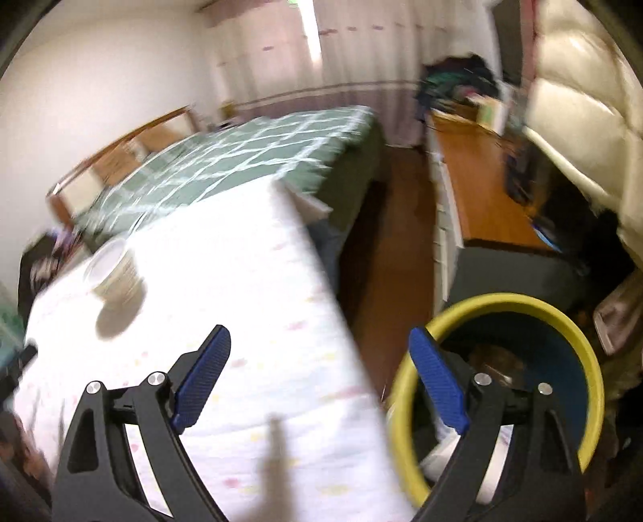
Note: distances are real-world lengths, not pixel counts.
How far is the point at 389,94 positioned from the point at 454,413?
9.239 feet

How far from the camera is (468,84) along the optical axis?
4.018 feet

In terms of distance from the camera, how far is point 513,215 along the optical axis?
1.564ft

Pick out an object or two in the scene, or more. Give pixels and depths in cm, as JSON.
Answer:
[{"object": "bin", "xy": [502, 299], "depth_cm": 20.1}]

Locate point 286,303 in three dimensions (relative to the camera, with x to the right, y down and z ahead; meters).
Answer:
(-0.025, 0.031, 0.191)

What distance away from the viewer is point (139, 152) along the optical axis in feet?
5.868

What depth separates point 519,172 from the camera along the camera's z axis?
1.589 ft

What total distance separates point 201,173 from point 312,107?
6.331 feet

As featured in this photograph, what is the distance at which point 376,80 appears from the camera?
2.039 metres

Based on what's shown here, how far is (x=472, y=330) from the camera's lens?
0.715ft

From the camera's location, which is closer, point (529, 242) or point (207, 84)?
point (529, 242)

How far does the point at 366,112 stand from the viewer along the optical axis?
1.581m

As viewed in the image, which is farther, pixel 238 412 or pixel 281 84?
pixel 281 84

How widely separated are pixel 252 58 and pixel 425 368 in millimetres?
3408

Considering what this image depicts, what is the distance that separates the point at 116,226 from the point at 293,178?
1.023 meters

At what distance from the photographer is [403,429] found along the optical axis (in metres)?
0.142

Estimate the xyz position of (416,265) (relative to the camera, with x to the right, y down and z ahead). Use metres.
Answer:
(0.520, 0.011, 1.250)

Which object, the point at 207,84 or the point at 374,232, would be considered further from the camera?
the point at 207,84
